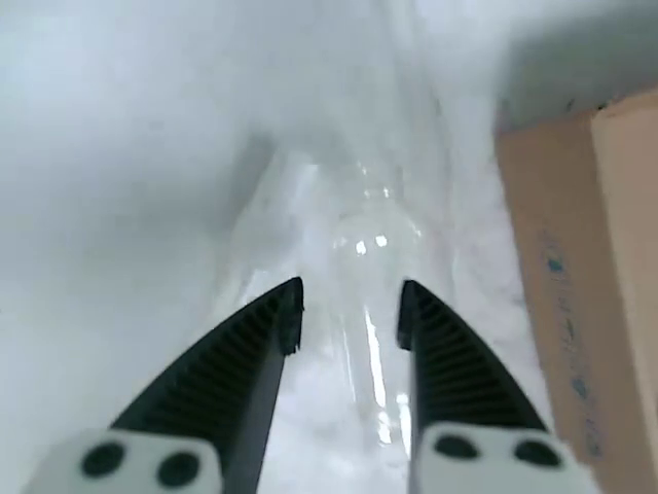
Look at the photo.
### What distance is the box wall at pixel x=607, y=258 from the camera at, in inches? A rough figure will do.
~5 inches

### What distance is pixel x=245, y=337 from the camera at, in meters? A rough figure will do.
~0.11 meters

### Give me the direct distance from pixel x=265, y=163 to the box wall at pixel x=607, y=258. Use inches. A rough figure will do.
~4 inches

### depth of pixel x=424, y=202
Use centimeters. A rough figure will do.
~17 centimeters

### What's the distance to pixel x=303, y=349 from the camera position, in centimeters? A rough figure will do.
~17 centimeters

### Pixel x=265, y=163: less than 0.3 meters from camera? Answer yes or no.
Yes

